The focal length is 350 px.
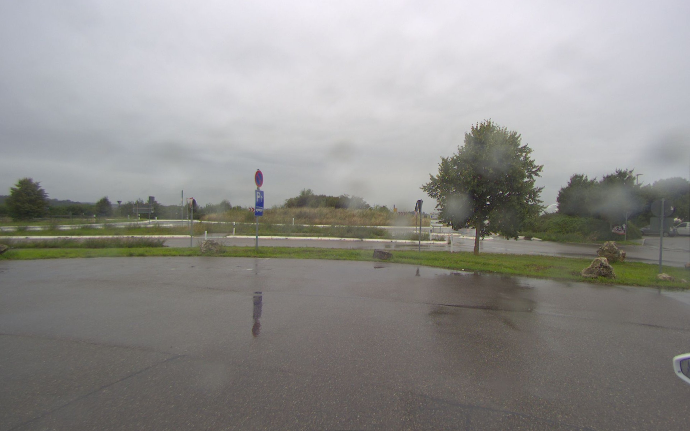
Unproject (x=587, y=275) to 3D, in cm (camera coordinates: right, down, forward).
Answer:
(623, 143, 919)

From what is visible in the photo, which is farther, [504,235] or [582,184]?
[582,184]

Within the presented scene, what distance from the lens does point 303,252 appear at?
40.1 feet

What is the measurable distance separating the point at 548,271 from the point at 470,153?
6.20 meters

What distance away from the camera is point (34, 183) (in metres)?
46.0

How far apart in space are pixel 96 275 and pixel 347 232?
75.6 ft

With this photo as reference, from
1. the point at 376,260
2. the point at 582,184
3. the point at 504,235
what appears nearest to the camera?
the point at 376,260

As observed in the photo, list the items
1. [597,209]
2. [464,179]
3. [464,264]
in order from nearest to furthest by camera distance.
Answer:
[464,264], [464,179], [597,209]

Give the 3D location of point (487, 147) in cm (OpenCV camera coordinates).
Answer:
(541, -263, 1366)

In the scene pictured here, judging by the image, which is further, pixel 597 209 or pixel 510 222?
pixel 597 209

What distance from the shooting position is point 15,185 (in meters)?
44.3

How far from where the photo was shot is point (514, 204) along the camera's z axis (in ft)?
45.8

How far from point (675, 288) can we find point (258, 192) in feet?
40.1

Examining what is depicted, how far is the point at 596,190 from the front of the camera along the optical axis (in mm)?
32641

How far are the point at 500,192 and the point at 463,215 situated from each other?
2.18 metres

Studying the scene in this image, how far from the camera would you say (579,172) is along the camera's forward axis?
128 feet

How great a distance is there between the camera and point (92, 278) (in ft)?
23.6

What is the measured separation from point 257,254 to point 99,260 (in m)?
4.15

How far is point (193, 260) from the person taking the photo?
31.9 feet

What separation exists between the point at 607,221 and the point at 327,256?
33742mm

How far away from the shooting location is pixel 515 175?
13.7 m

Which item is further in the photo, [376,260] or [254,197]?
[254,197]

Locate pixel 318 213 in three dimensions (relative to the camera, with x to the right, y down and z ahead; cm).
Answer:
(-413, -56, 5040)
